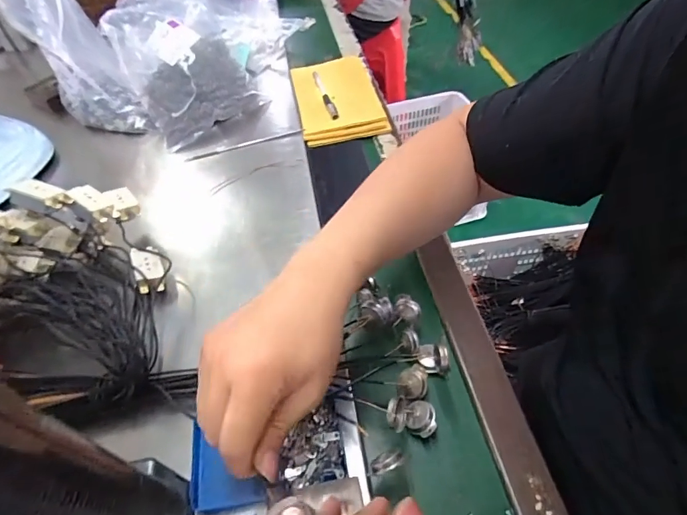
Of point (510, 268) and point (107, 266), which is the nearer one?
point (107, 266)

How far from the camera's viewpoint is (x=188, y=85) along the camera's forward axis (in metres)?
0.600

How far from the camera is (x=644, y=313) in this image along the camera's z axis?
0.304 m

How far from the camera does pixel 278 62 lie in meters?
0.795

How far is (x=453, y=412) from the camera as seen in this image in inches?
14.39

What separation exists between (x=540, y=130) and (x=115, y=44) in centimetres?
62.5

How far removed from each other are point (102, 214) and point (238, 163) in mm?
229

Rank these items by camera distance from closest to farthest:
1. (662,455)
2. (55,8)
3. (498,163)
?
(662,455)
(498,163)
(55,8)

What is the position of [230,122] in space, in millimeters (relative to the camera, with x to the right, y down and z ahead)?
(-173, -207, 642)

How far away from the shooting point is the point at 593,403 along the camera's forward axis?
33.7 centimetres

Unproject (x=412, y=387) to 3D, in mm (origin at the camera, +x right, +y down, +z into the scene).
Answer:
(59, 111, 358)

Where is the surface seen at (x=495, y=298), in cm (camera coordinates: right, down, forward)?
(35.1, 9.5, 97.2)

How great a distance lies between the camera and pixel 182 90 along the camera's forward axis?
600 mm

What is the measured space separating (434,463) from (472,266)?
87.4cm

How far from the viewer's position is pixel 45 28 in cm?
54.8

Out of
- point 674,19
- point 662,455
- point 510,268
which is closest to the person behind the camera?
point 674,19

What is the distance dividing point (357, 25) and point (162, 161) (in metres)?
1.074

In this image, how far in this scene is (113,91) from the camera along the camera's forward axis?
65.6 cm

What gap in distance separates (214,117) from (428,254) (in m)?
0.393

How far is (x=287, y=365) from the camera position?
0.762 ft

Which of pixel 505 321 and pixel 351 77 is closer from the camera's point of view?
pixel 351 77

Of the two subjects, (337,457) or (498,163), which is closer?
(337,457)

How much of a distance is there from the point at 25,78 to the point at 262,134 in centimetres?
63.3
